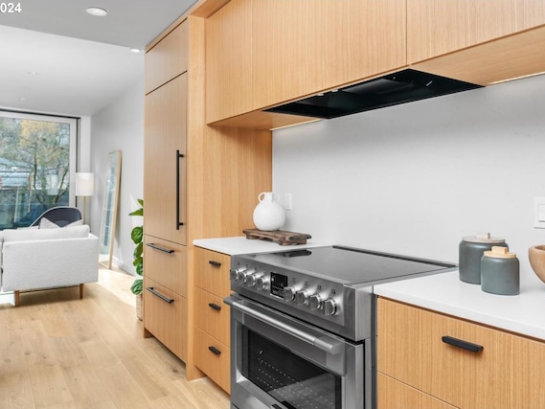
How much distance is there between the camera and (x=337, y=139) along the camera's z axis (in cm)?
233

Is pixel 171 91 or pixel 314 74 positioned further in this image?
pixel 171 91

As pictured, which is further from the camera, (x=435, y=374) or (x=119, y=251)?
(x=119, y=251)

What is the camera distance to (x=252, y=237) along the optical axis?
102 inches

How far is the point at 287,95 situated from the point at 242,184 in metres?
0.97

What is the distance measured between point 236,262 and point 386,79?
3.47ft

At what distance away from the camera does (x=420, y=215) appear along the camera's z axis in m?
1.86

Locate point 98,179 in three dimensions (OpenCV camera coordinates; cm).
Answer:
(-324, -46, 795)

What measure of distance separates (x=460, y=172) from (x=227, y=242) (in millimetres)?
1337

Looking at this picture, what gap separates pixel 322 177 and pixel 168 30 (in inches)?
60.5

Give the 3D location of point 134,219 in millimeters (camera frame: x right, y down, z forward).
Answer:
(-1873, 208, 5797)

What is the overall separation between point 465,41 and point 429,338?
85 centimetres

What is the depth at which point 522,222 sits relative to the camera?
148 centimetres

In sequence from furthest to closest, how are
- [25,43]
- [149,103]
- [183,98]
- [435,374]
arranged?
[25,43]
[149,103]
[183,98]
[435,374]

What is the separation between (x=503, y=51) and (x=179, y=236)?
2092 mm

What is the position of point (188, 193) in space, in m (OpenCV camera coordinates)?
(-0.52, -0.07, 2.62)

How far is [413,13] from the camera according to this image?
53.0 inches

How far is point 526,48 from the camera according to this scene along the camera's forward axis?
120cm

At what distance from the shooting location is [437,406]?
1.17 metres

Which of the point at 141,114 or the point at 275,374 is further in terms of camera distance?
the point at 141,114

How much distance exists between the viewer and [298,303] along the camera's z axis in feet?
5.13

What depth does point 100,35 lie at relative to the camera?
305cm

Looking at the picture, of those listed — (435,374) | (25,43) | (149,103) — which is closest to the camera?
(435,374)
